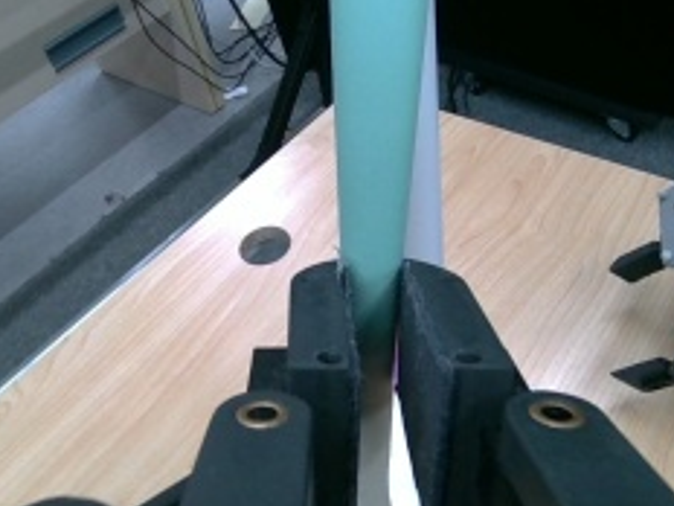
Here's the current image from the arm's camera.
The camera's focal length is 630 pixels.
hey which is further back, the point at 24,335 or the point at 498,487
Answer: the point at 24,335
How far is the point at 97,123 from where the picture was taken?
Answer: 180 centimeters
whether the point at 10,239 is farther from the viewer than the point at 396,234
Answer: yes
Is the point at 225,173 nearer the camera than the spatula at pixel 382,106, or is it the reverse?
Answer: the spatula at pixel 382,106
